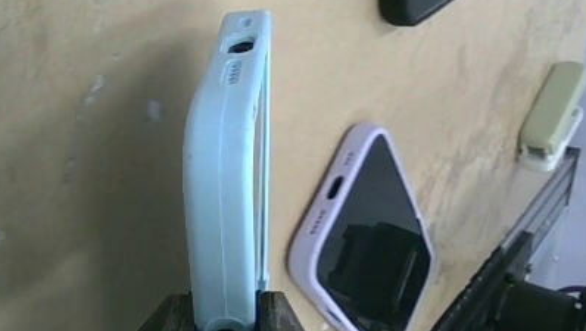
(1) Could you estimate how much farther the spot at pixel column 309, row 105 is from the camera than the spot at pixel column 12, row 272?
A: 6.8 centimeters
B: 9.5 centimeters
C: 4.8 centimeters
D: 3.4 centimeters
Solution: B
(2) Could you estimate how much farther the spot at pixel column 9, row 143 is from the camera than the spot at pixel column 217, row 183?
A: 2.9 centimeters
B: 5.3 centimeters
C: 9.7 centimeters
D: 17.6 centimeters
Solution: A
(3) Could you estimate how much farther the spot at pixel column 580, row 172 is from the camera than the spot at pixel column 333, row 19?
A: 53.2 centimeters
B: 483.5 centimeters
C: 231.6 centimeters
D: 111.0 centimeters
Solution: A
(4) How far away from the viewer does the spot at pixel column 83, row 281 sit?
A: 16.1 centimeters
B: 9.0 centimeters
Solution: A
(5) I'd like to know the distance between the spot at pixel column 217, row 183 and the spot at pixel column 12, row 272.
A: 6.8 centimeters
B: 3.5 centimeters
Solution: A
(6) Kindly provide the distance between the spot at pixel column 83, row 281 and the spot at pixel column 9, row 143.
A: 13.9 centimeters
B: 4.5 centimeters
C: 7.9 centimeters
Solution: B
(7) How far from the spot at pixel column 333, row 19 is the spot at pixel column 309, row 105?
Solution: 3.3 centimeters
